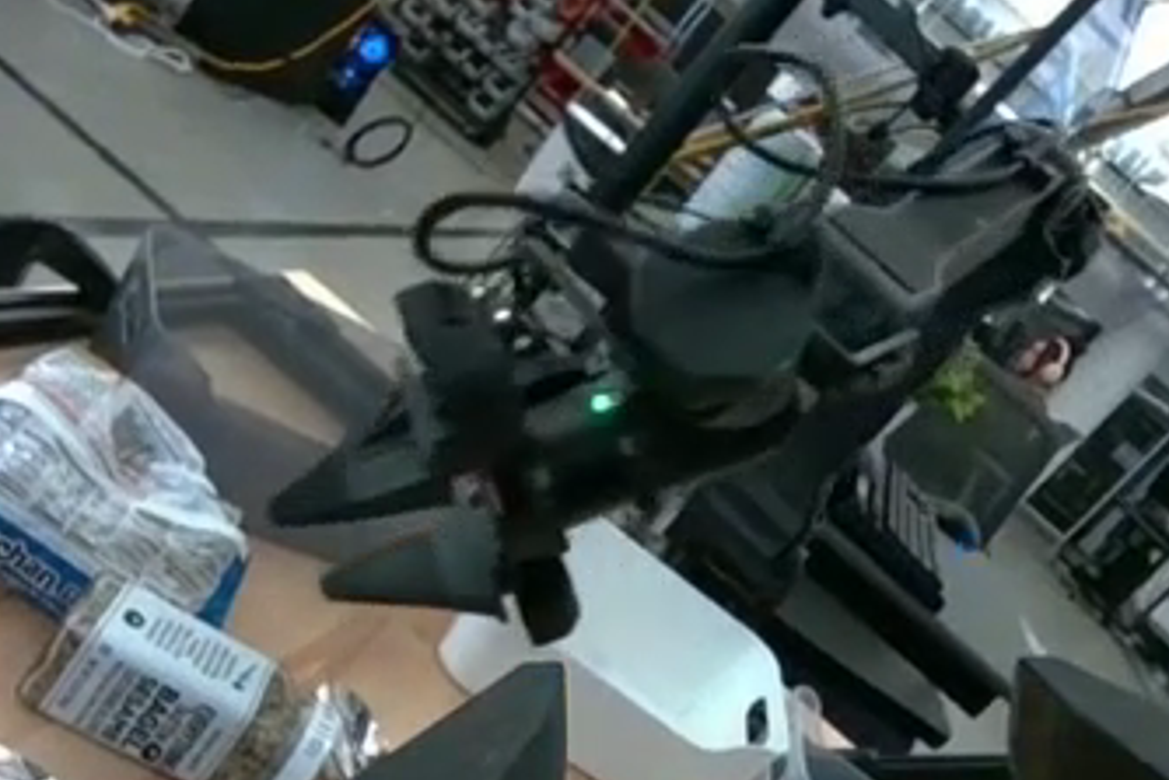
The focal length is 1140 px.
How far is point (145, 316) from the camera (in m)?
0.536
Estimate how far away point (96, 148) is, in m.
3.030
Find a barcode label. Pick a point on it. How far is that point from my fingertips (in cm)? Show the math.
Where the fingertips would meet: pixel (797, 705), depth ≈ 11.0 cm
Barcode label: pixel (159, 690), depth ≈ 40.9 cm
Ahead = object depth - fingertip depth = 40.9 - 11.0 = 29.9 cm
Right of the fingertips ≈ -20.3 cm
Down from the fingertips ≈ 4.7 cm
Total distance = sqrt(ahead^2 + right^2 + down^2) = sqrt(29.9^2 + (-20.3)^2 + 4.7^2) = 36.4 cm
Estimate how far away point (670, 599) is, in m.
0.720
